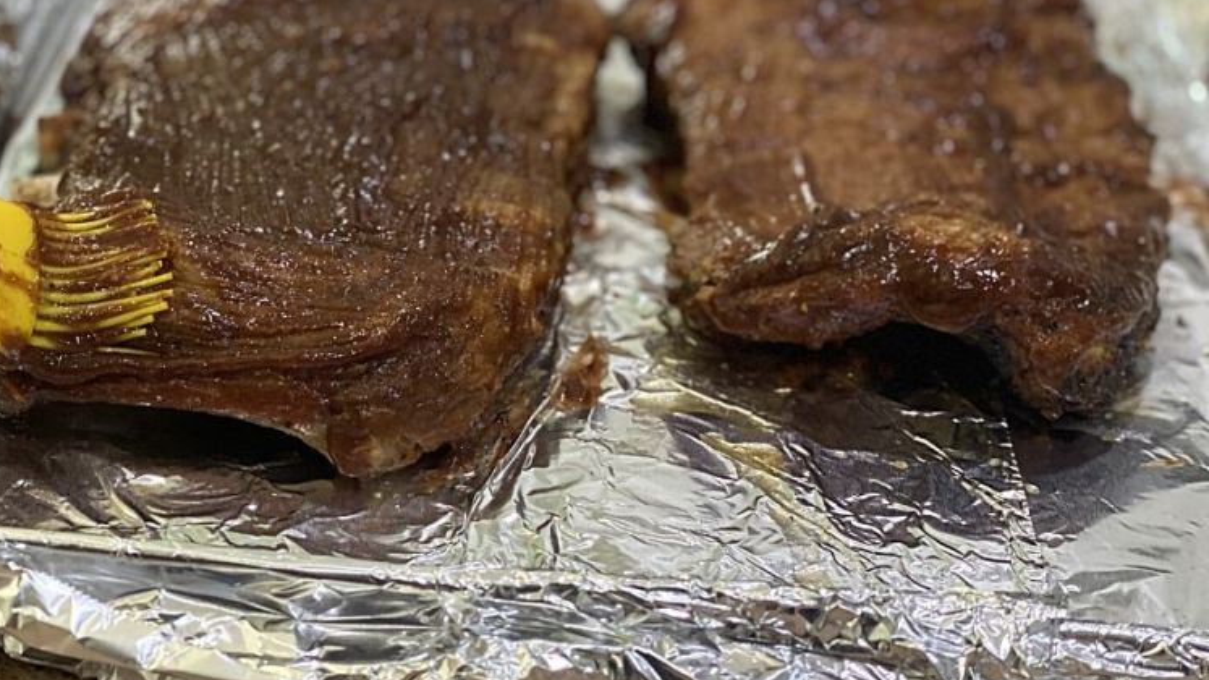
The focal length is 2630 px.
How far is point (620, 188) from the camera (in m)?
0.669
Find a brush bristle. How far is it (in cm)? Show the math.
Pixel: (99, 276)
Edges: (75, 350), (127, 196)
Size in the image = sqrt((127 - 75)**2 + (350 - 196)**2) = 163 px
Physical size ~ 3.4 cm
Depth = focal length * physical size / size in the image = 2630 * 3.4 / 163 = 54.9 cm
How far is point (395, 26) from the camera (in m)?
0.656
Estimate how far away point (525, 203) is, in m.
0.599
